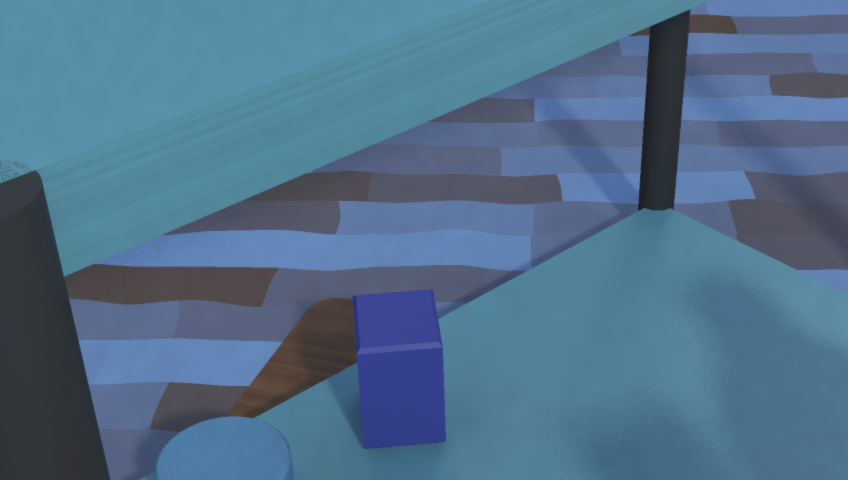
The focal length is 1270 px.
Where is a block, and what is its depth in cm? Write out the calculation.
Position in the image: (399, 368)
Edge pixels: (394, 292), (407, 444)
Apparent size = √((407 - 394)² + (444 - 292)²) = 153 px
Physical size ≈ 5.2 cm
Depth = focal length × physical size / apparent size = 1270 × 5.2 / 153 = 43.2 cm
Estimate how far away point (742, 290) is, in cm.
50.6
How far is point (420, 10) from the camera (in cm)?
19.2
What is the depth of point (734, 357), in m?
0.470
